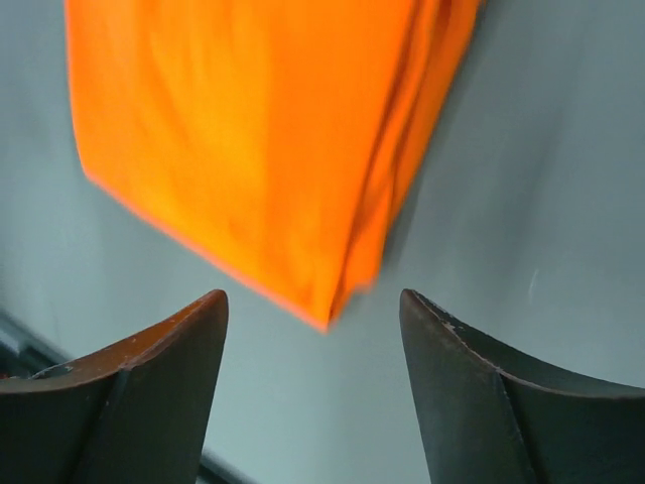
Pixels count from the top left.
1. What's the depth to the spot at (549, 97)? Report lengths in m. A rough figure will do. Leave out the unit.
0.15
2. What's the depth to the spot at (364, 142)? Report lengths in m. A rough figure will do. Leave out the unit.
0.16
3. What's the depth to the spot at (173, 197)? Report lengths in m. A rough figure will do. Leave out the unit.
0.23
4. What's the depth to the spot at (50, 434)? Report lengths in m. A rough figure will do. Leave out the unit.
0.05
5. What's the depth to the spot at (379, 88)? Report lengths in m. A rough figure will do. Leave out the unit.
0.15
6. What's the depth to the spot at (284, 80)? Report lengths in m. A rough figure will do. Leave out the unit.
0.17
